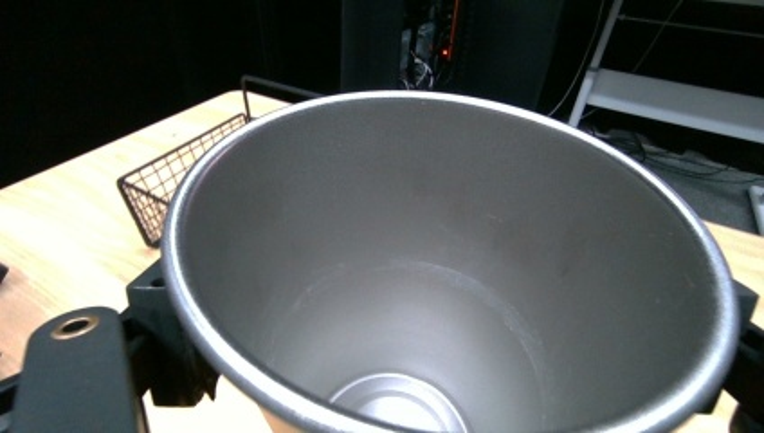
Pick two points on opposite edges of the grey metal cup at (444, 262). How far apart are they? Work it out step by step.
Physical size ≈ 8.7 cm
Endpoints: (164, 262), (723, 262)
Size in the image = 723 - 164 = 559 px
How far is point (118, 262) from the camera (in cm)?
34.7
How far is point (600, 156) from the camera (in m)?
0.085
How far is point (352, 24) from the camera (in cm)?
125.9
